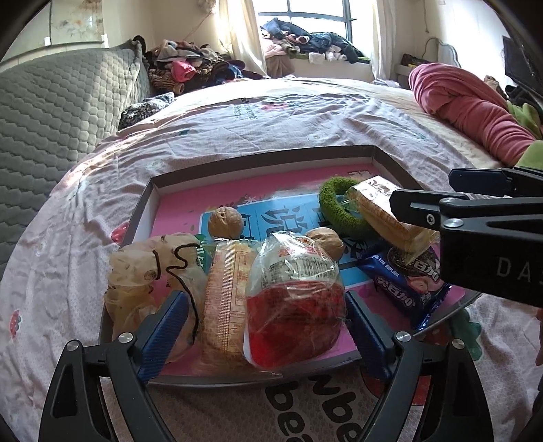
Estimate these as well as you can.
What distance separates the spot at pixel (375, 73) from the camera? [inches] 77.1 inches
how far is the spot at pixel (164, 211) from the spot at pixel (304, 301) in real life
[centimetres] 21.2 centimetres
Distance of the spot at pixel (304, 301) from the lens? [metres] 0.082 metres
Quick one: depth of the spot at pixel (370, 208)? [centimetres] 15.7 centimetres
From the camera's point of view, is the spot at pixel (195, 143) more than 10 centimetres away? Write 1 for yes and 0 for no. 1
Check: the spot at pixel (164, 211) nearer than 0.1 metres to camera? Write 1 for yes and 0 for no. 0
